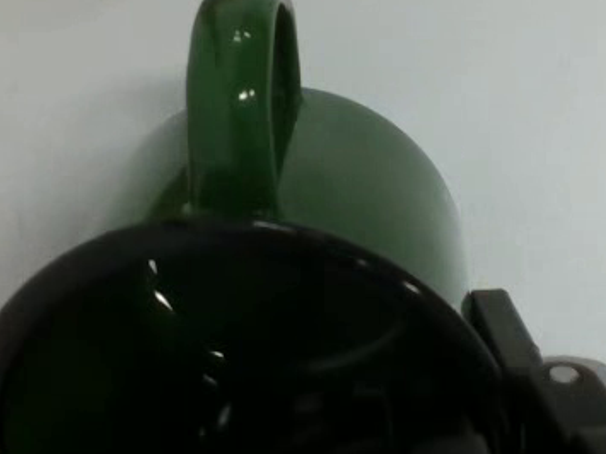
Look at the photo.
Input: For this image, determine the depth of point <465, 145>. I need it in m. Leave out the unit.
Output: 0.263
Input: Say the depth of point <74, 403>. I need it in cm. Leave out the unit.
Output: 18.0
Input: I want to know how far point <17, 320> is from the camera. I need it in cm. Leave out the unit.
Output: 14.9
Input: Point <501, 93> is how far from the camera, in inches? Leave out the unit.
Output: 10.3
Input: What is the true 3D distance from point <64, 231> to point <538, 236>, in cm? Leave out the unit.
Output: 12.4
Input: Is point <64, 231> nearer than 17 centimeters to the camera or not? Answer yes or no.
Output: No.
